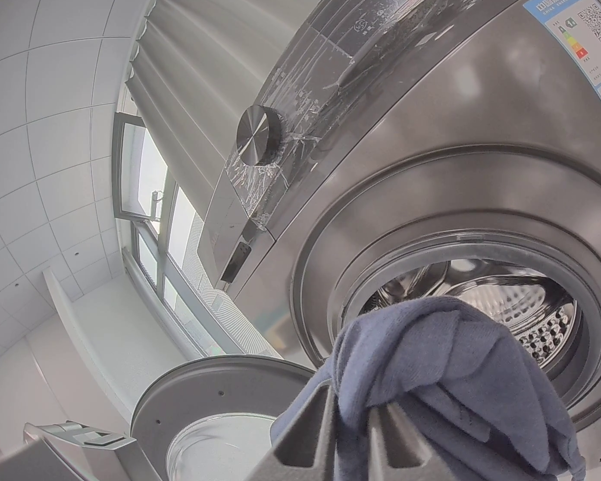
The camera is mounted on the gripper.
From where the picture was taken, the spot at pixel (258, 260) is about 30 cm away.
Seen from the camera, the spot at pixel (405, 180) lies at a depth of 16 cm.
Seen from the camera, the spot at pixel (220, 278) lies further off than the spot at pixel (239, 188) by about 11 cm.
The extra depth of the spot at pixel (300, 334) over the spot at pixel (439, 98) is 20 cm.
